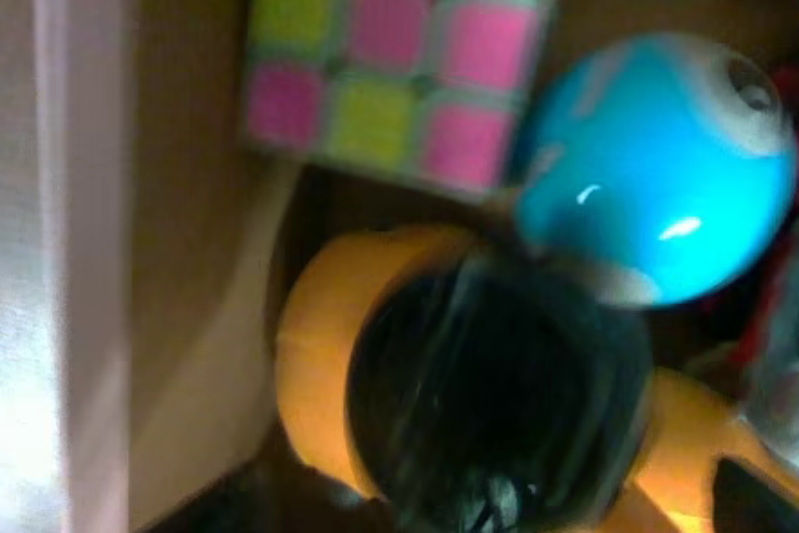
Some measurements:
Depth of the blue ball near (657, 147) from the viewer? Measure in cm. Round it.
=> The camera is 11 cm from the blue ball near (657, 147).
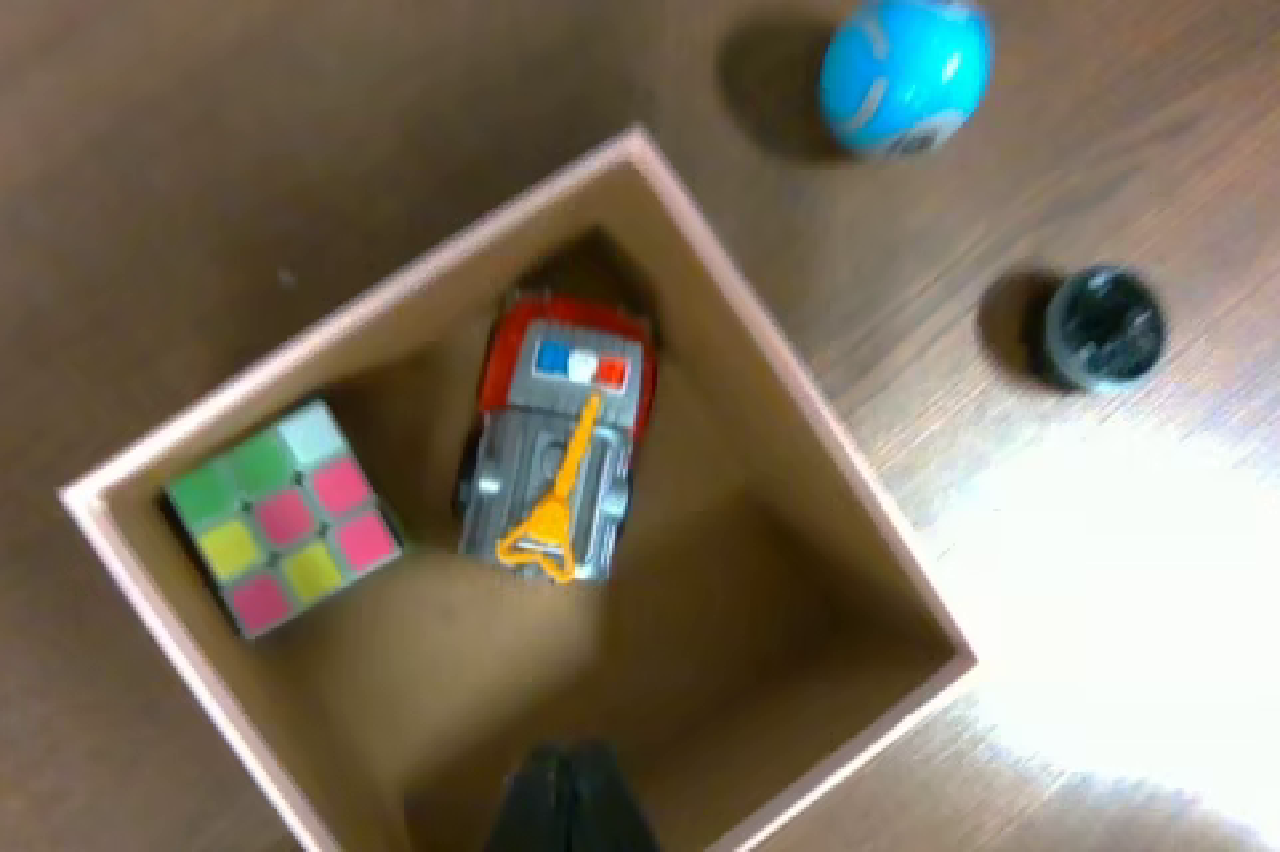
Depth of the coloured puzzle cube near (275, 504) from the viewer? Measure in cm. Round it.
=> The camera is 27 cm from the coloured puzzle cube near (275, 504).
